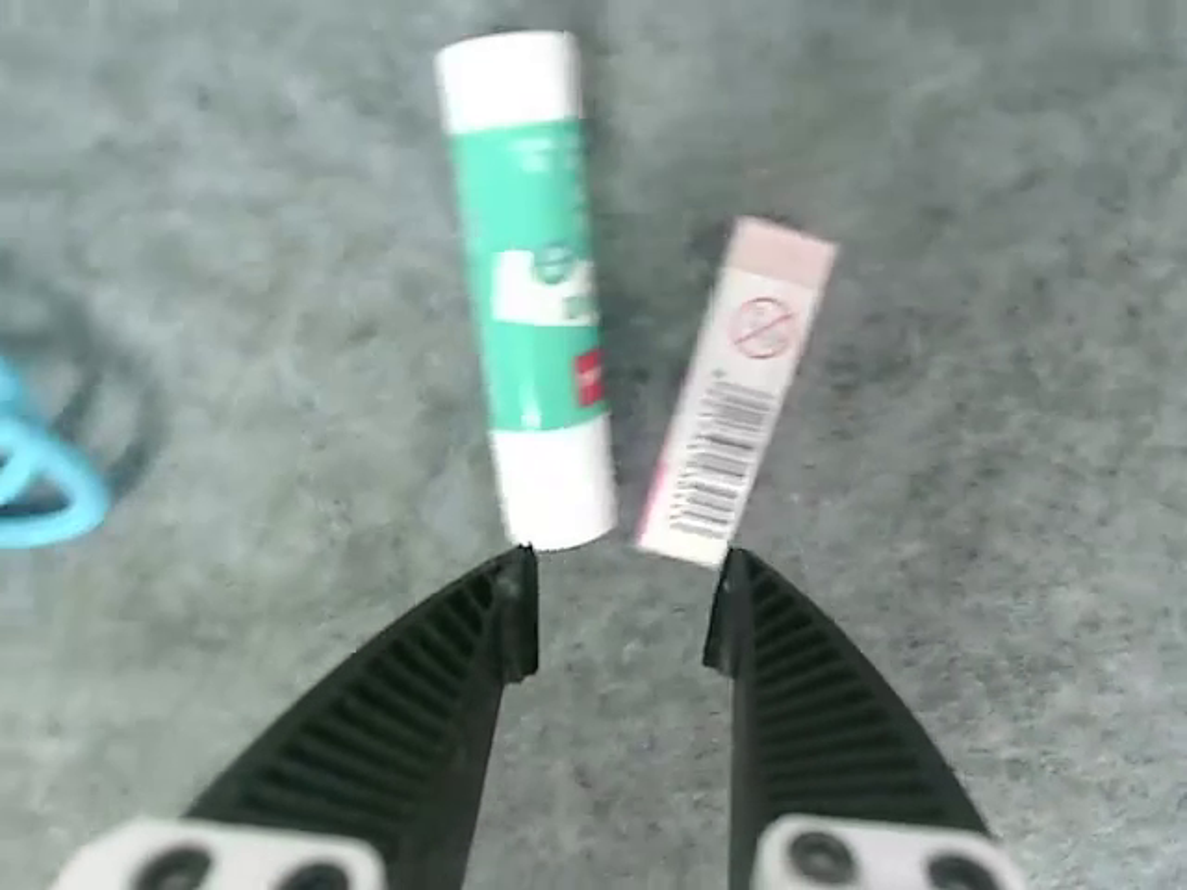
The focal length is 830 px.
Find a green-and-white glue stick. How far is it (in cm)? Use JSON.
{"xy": [533, 299], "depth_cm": 13.5}
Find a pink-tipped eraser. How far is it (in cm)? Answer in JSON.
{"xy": [733, 399], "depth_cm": 14.7}
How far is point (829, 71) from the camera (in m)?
0.140
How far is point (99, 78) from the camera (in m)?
0.142
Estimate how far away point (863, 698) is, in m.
0.098
